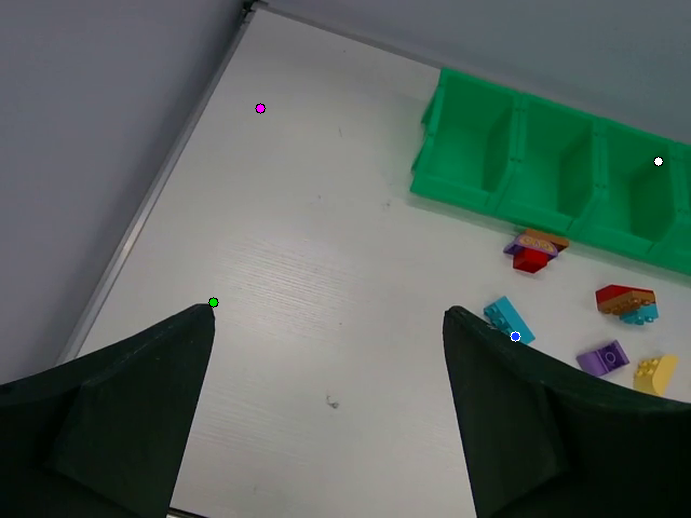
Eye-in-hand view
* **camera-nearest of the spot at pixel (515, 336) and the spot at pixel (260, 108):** spot at pixel (515, 336)
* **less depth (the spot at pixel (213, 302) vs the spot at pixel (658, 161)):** spot at pixel (213, 302)
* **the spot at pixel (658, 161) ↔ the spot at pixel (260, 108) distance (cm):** 58.7
